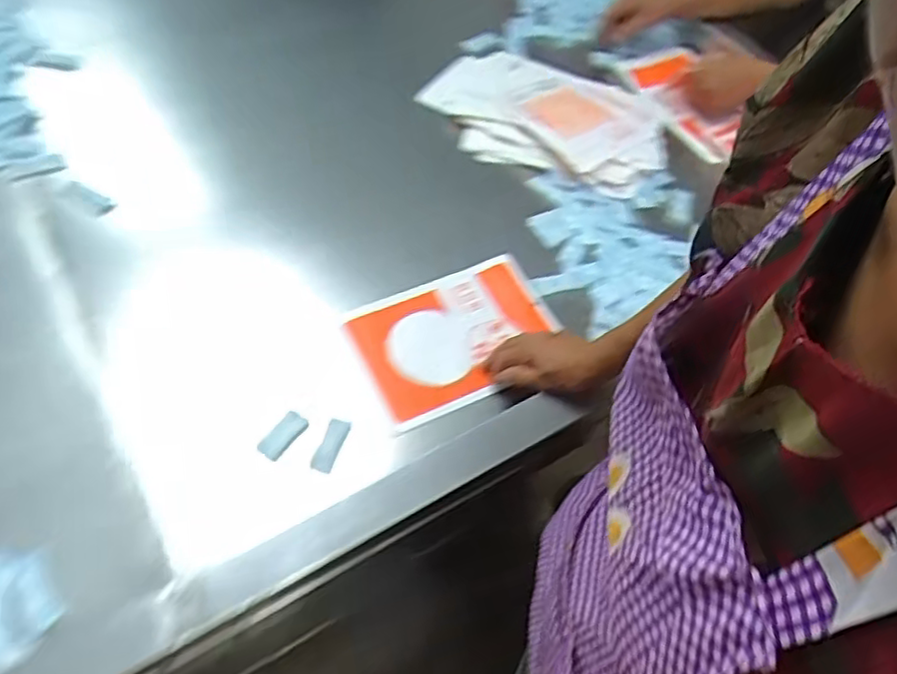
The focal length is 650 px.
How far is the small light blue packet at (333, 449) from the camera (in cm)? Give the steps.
Edge pixels: (342, 420), (318, 471)
Real span ≈ 5.8 cm
Span in the image = √((342 - 318)² + (471 - 420)²) = 56 px
Distance from the camera = focal length × real span / span in the image = 650 × 5.8 / 56 = 67.3 cm
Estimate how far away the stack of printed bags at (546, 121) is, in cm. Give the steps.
Edge pixels: (431, 81), (665, 167)
Real span ≈ 38.5 cm
Span in the image = √((665 - 431)² + (167 - 81)²) = 249 px
Distance from the camera = focal length × real span / span in the image = 650 × 38.5 / 249 = 100.5 cm
